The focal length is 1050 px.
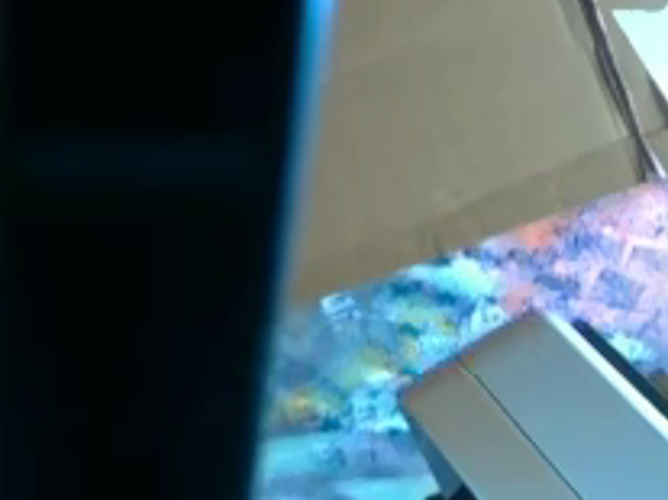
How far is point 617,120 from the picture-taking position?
1029 millimetres

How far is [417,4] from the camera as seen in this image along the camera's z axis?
3.184 ft

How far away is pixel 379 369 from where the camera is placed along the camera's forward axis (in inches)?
45.62

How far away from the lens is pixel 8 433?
0.168 ft

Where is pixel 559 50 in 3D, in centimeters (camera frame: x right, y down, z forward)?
(19.7, -18.2, 99.6)

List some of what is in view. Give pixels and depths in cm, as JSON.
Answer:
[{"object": "dark bar", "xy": [146, 150], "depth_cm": 4.5}]

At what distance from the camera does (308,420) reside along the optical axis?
118.8 centimetres

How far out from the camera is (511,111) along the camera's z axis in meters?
1.019

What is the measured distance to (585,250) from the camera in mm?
1106

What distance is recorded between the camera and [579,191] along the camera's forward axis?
1.058 metres

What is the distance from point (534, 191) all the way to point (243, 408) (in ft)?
3.355

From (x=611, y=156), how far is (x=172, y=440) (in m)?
1.028

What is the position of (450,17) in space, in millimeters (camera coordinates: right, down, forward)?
(100, -211, 977)
